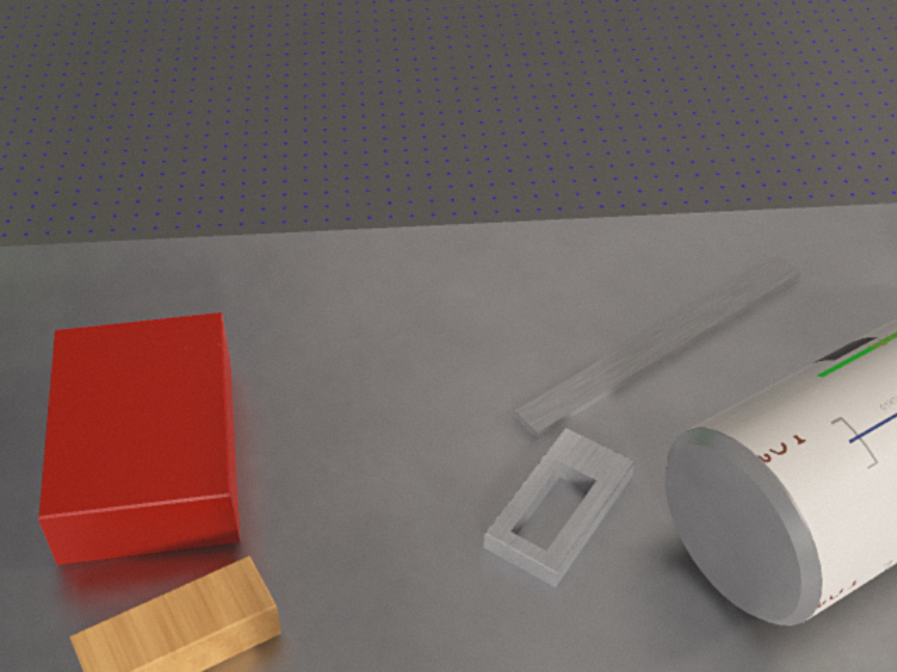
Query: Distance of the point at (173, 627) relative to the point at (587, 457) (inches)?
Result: 6.7
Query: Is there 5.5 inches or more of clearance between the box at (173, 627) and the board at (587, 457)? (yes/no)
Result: No.
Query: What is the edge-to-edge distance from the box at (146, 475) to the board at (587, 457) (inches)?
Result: 3.6
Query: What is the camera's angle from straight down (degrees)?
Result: 44
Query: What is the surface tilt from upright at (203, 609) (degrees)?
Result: 90
